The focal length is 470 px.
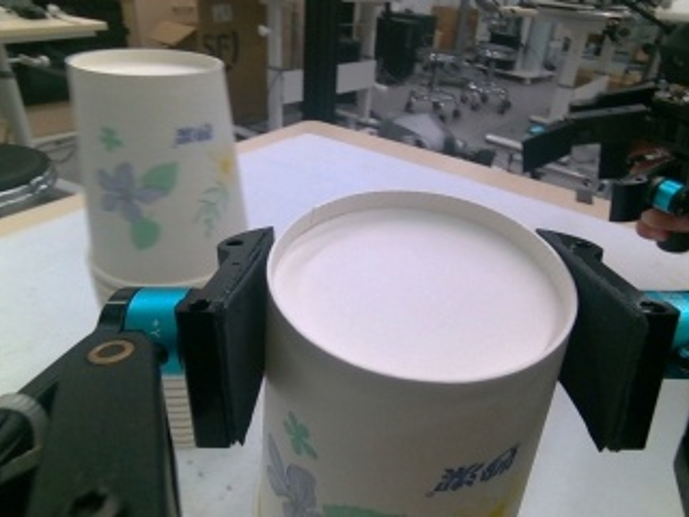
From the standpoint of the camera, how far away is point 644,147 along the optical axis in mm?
301

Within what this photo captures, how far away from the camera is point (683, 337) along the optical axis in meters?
0.074

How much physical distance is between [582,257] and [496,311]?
2.5 centimetres

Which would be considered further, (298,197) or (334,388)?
(298,197)

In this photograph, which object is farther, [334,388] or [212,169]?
[212,169]

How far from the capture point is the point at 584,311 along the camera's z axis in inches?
3.36

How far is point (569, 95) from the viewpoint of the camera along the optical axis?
238.3 centimetres

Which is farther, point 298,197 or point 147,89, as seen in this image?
point 298,197

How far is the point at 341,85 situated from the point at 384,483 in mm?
2616

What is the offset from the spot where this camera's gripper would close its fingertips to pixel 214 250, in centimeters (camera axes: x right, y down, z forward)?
(-6.7, -1.0, 8.0)

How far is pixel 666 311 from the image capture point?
0.232ft

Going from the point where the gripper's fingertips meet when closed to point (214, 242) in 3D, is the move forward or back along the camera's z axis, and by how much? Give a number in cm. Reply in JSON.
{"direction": "forward", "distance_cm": 7.9}

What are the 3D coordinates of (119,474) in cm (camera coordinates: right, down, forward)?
(-2.3, 2.2, 4.9)

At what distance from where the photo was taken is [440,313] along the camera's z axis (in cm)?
8.2

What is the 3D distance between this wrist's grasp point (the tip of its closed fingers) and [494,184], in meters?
0.530

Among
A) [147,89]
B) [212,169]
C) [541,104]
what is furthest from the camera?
[541,104]

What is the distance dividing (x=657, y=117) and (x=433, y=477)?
0.295m

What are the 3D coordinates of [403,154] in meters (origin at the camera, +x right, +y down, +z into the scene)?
(0.087, -0.153, 0.681)

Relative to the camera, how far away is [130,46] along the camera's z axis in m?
2.533

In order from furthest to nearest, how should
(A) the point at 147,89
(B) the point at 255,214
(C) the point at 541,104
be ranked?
1. (C) the point at 541,104
2. (B) the point at 255,214
3. (A) the point at 147,89

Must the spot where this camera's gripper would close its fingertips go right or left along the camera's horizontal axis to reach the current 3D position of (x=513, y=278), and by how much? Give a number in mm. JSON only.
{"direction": "right", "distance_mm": 19}

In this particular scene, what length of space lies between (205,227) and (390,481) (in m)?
0.136

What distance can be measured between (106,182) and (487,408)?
15.7 cm

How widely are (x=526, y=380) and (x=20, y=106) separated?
2032mm

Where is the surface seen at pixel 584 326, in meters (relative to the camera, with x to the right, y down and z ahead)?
(0.045, 0.013, 0.085)

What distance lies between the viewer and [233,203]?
197 mm

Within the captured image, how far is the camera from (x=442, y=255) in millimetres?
95
